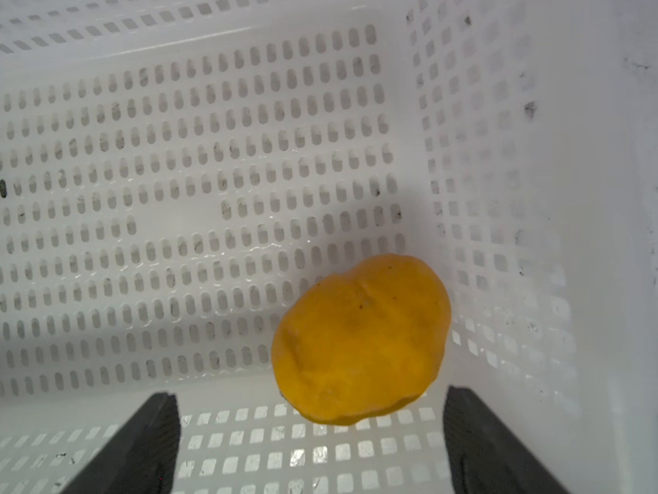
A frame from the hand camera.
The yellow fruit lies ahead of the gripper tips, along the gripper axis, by 5.3 centimeters.
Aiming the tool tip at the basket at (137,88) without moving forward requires 9.8 centimeters left and 3.5 centimeters up.
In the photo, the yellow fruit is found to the right of the gripper.
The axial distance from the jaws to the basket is 16.8 centimeters.
